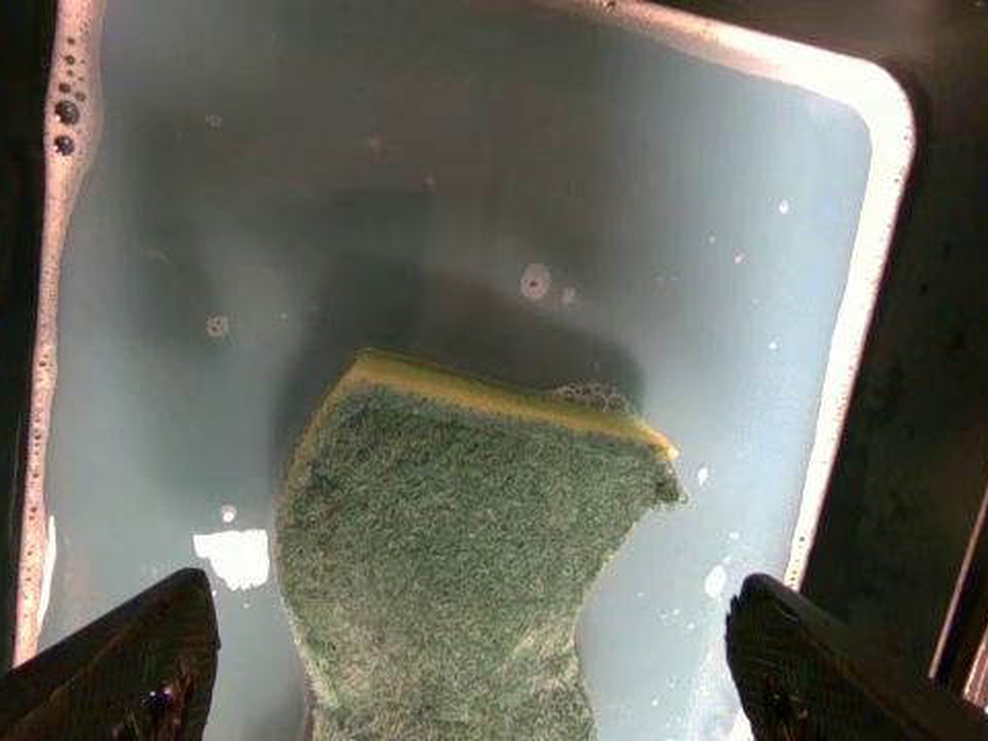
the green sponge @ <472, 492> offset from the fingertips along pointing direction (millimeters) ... 29
